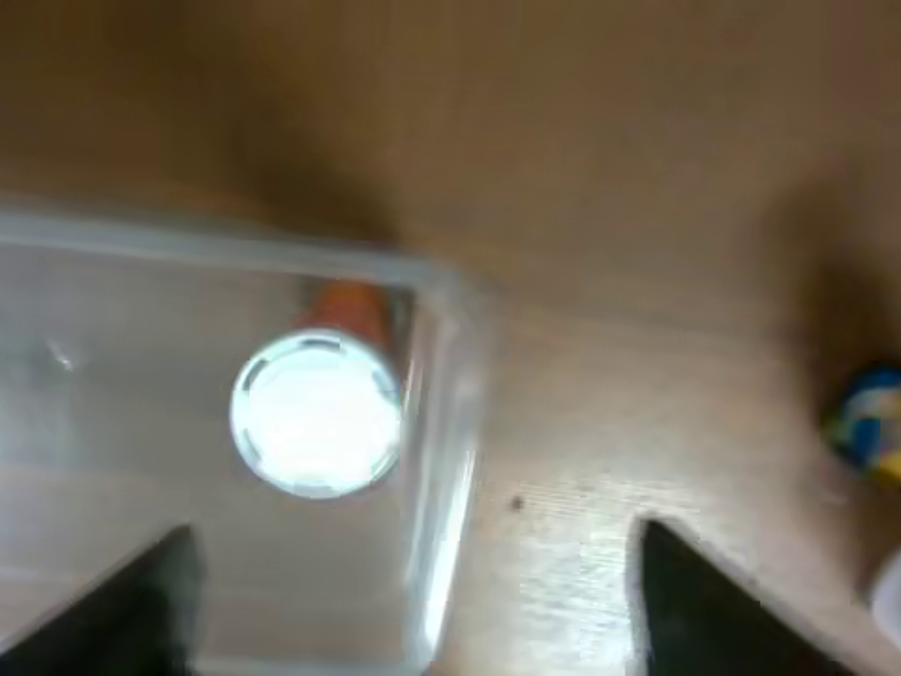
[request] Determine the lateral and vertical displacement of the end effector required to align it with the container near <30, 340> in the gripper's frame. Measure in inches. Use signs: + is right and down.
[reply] [-6.2, 1.5]
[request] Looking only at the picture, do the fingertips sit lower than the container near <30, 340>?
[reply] yes
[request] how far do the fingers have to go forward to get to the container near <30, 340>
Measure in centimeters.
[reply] 16.3
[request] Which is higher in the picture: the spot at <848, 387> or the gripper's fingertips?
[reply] the spot at <848, 387>
